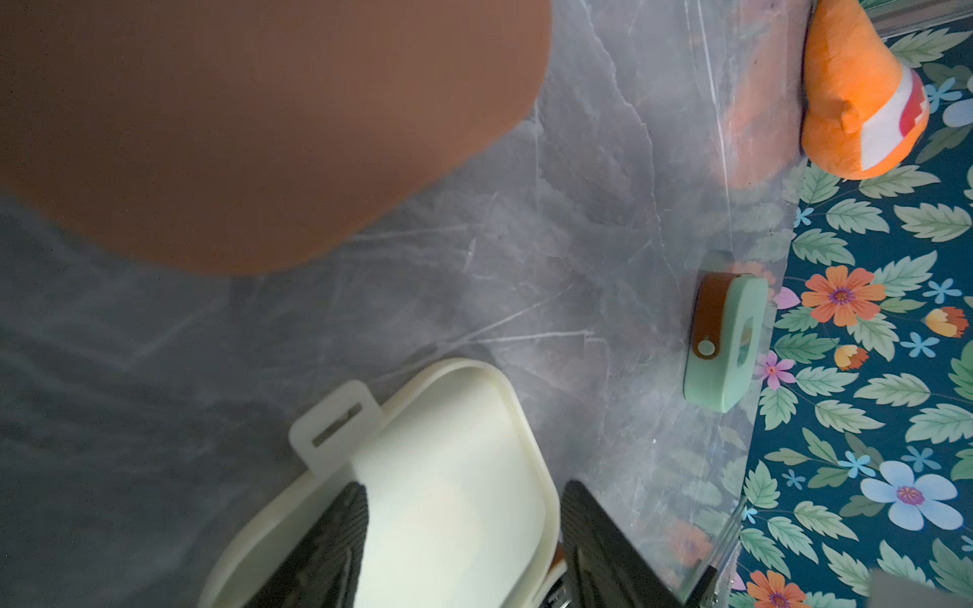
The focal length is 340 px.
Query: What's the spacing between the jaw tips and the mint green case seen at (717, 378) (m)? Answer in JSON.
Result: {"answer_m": 0.263}
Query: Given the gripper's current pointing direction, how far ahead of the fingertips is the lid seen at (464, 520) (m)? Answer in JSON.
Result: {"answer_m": 0.019}
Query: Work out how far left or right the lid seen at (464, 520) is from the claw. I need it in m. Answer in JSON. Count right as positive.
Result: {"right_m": -0.002}
